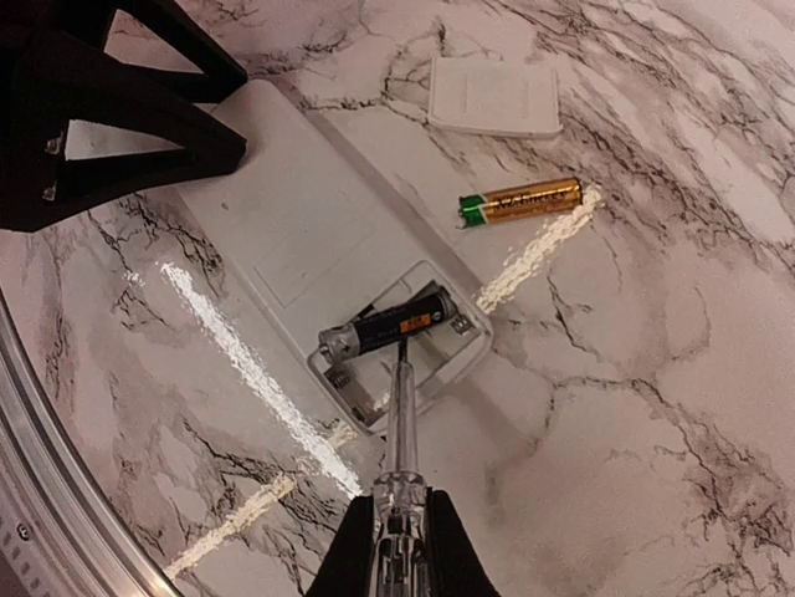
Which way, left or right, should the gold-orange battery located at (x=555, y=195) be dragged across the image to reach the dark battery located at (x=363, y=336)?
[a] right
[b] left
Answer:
[b]
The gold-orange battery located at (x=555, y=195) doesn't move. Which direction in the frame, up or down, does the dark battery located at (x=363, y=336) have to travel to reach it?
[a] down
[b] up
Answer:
[b]
